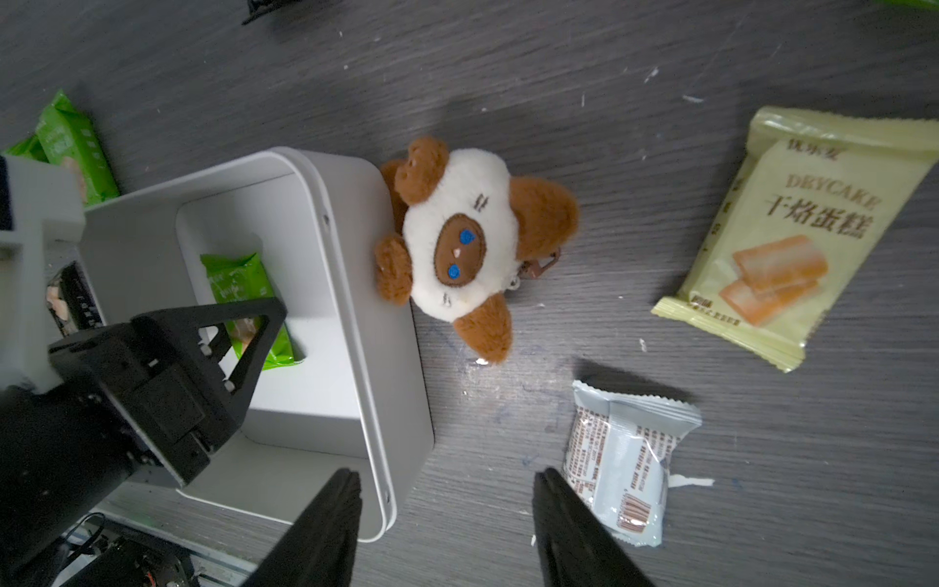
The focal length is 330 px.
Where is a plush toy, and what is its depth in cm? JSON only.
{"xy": [480, 221], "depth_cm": 13.3}
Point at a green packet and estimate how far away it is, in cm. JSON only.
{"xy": [829, 176], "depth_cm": 11.2}
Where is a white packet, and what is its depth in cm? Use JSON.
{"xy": [627, 433], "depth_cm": 15.5}
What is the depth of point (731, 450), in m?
0.157
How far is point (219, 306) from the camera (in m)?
0.175
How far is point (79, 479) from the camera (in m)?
0.129
